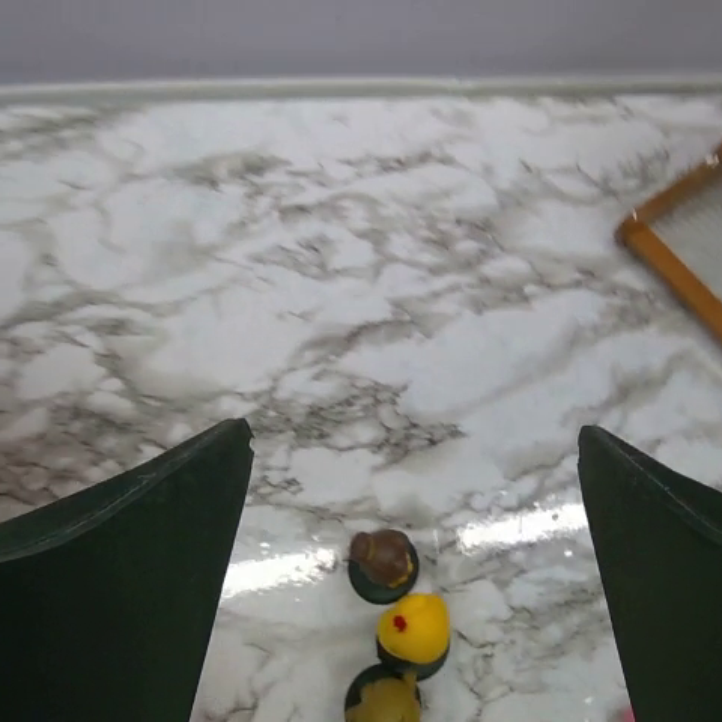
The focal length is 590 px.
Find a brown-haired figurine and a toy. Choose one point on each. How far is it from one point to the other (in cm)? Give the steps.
Brown-haired figurine: pixel (382, 557), depth ≈ 34.2 cm
Toy: pixel (412, 627), depth ≈ 32.4 cm
Offset across the image ≈ 3.8 cm
Depth offset = 34.2 - 32.4 = 1.8 cm
Total distance = sqrt(offset across the image^2 + depth offset^2) = sqrt(3.8^2 + 1.8^2) = 4.2 cm
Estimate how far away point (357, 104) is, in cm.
54.1
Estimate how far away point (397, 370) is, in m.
0.445
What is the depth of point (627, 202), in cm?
53.4
